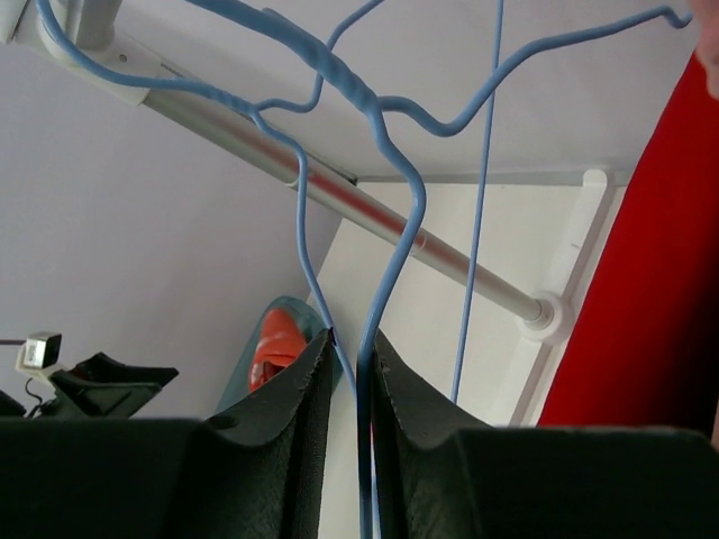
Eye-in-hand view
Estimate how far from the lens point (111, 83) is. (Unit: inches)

around 7.6in

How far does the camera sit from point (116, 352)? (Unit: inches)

around 32.9in

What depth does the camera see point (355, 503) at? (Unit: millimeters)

around 629mm

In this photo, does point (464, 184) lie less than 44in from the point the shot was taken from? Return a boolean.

true

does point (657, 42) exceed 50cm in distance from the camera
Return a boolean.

false

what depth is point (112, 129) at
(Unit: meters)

around 0.769m

